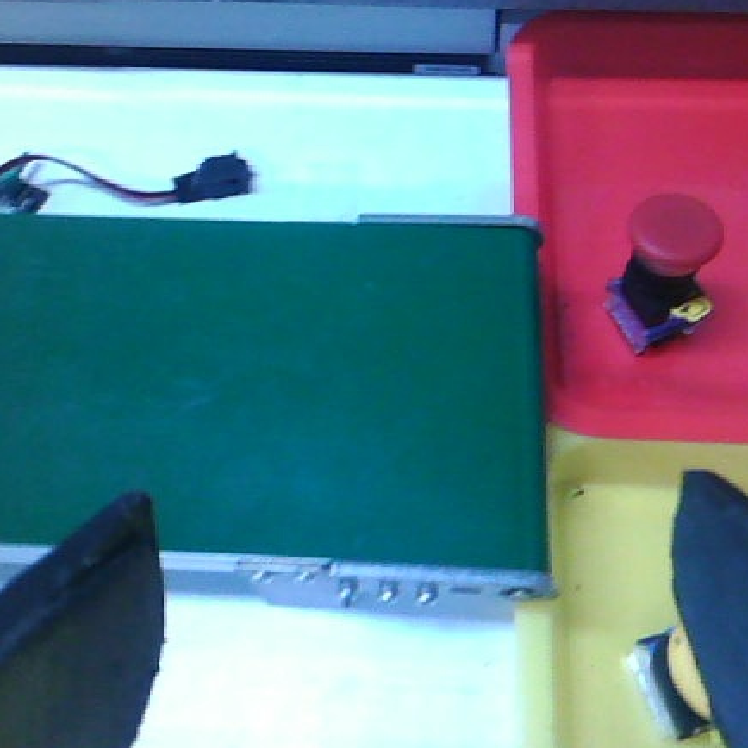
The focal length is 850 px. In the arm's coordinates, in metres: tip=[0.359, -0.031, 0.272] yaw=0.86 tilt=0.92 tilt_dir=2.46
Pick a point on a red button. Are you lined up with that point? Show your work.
Red button: at (674, 228)
Where the gripper would land if lowered vertically: (461, 746)
Offset right in the image ≈ 0.099 m
Offset up in the image ≈ 0.181 m
Image right, in the arm's axes = (cos(yaw), sin(yaw)) = (cos(0.86), sin(0.86)) = (0.652, 0.758)
Image up, in the arm's axes = (-sin(yaw), cos(yaw)) = (-0.758, 0.652)
Move = offset right × image right + offset up × image up = 0.099 × (0.652, 0.758) + 0.181 × (-0.758, 0.652) = (-0.073, 0.193) m
Target = tip + move = (0.359, -0.031) + (-0.073, 0.193) = (0.286, 0.162) m
Distance to move = √((-0.073)² + 0.193²) = 0.206 m
Lined up (within 0.02 m)? 0.206 ≥ 0.02, so no
